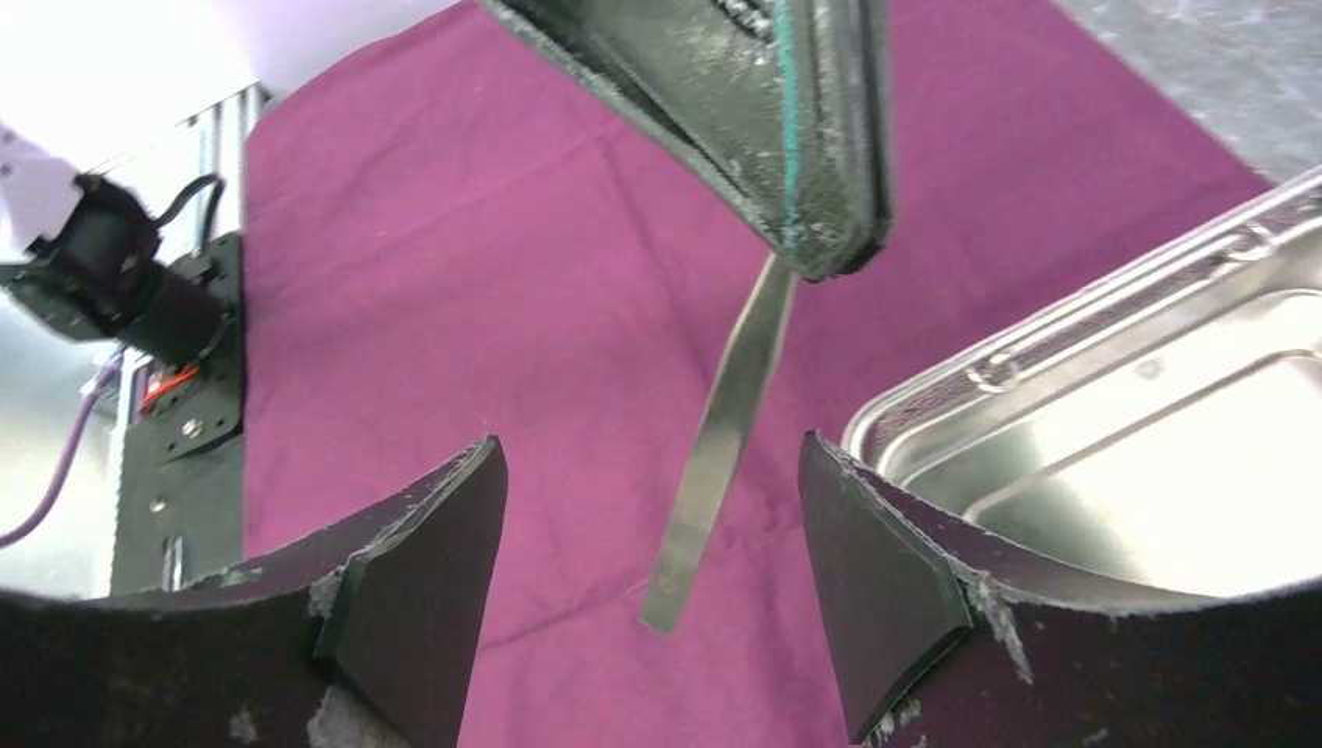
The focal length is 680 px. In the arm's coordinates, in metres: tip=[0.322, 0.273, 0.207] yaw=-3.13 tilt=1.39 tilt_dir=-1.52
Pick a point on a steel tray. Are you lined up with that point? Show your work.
Steel tray: at (1113, 435)
Spot straight below the gripper: (758, 603)
Error right in the image ~ 0.166 m
Error up in the image ~ 0.062 m
Image right, in the arm's axes = (cos(yaw), sin(yaw)) = (cos(-3.13), sin(-3.13)) = (-1.000, -0.012)
Image up, in the arm's axes = (-sin(yaw), cos(yaw)) = (0.012, -1.000)
Move = error right * image right + error up * image up = 0.166 * (-1.000, -0.012) + 0.062 * (0.012, -1.000) = (-0.165, -0.064) m
New position = tip + move = (0.322, 0.273) + (-0.165, -0.064) = (0.157, 0.209) m
Length of the move = sqrt((-0.165)**2 + (-0.064)**2) = 0.177 m
Lined up (within 0.02 m)? 0.177 >= 0.02, so no
